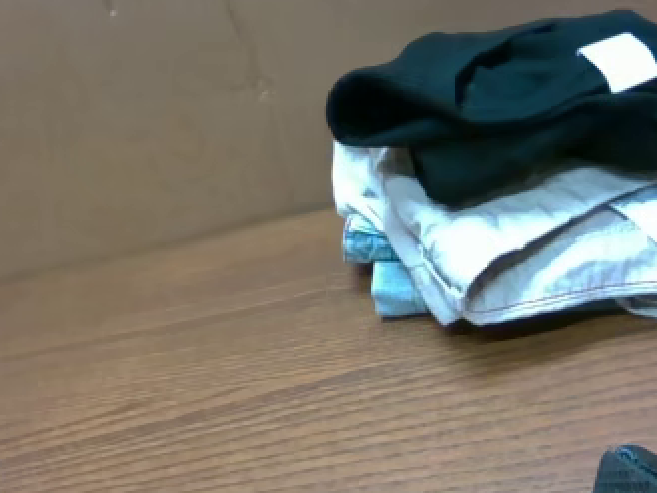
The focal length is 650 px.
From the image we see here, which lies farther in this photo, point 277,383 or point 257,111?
point 257,111

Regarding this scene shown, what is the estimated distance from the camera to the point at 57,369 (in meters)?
0.503

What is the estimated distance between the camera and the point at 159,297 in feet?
1.862

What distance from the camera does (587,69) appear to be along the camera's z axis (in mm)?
339

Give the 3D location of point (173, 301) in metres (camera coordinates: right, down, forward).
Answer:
(-0.135, 0.048, 0.557)

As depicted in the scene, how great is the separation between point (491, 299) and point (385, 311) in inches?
3.91

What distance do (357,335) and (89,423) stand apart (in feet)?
0.628

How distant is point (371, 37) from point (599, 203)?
27.6 centimetres

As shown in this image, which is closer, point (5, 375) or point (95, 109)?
point (5, 375)

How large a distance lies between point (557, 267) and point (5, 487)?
14.05 inches

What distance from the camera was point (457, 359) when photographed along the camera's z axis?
0.397 metres

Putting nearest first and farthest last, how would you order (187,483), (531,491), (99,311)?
(531,491), (187,483), (99,311)

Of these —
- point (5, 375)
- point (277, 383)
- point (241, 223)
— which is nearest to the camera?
point (277, 383)

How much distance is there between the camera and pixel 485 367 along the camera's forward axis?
0.384 m

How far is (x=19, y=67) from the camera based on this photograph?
57.6 cm

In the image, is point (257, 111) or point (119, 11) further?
point (257, 111)

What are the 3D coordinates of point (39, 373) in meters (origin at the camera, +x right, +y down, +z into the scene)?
(-0.232, 0.102, 0.508)

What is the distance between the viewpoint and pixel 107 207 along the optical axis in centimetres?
65.4

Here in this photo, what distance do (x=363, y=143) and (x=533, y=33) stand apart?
134 mm

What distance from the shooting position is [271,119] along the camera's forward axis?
0.601 meters

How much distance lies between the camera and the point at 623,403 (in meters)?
0.335

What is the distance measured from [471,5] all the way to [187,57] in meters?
0.248

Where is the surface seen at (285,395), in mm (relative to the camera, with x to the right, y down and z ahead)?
(-27, 93, 406)
